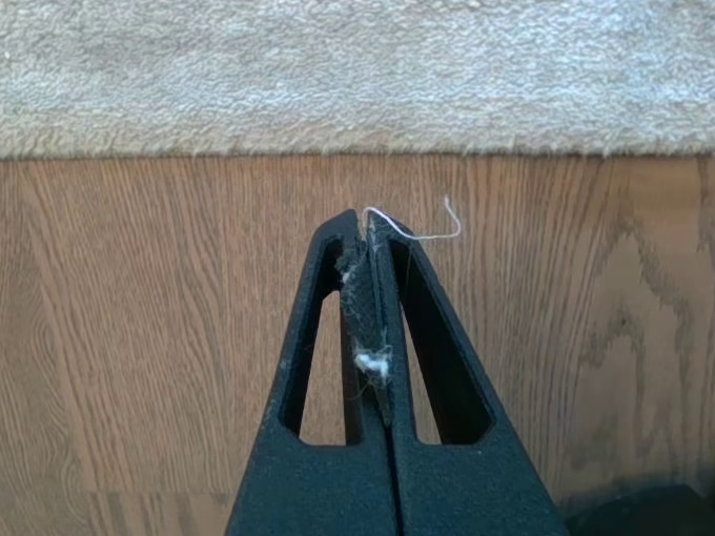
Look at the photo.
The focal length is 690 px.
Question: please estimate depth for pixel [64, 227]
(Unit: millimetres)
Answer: About 455 millimetres

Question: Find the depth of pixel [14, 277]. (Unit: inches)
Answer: About 18.5 inches

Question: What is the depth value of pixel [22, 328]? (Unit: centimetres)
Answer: About 48.6 centimetres

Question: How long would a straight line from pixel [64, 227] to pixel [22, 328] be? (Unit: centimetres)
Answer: About 9.1 centimetres

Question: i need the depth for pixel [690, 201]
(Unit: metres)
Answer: About 0.462 metres

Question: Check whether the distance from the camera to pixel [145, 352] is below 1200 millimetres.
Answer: Yes

